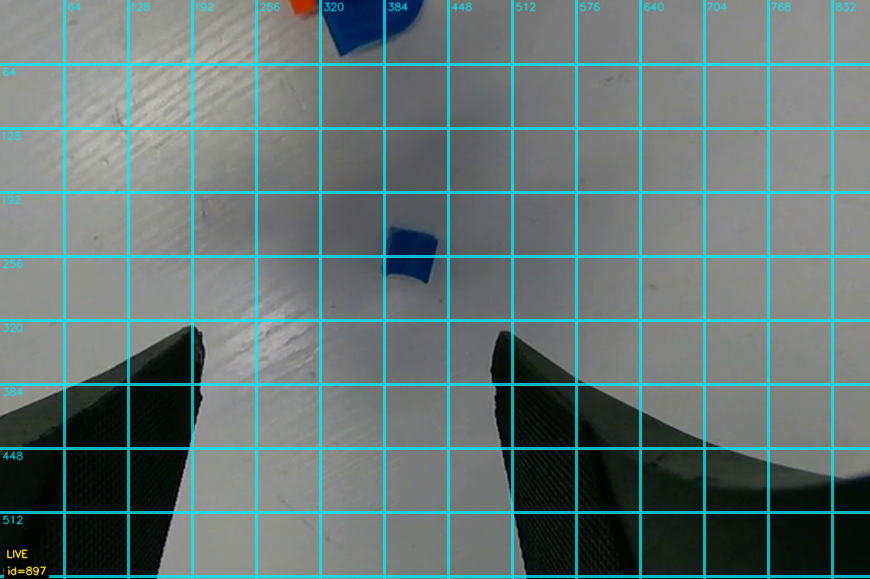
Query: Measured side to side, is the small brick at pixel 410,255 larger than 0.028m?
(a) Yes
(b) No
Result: (b)
